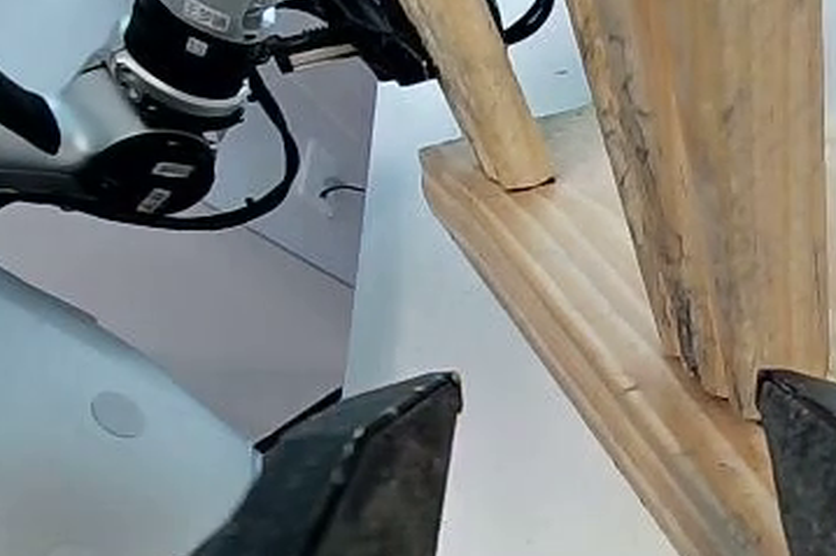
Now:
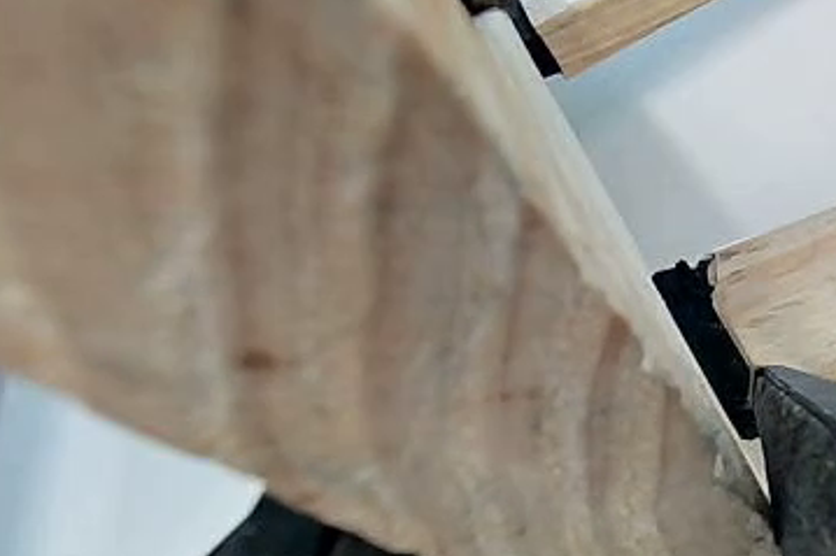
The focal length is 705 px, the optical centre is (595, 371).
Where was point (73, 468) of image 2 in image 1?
hidden
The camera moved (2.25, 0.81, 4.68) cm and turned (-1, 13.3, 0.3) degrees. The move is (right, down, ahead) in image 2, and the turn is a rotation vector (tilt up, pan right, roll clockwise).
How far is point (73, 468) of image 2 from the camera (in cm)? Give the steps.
Same point in image 1: hidden, so can't triangulate
Depth ≈ 26.6 cm
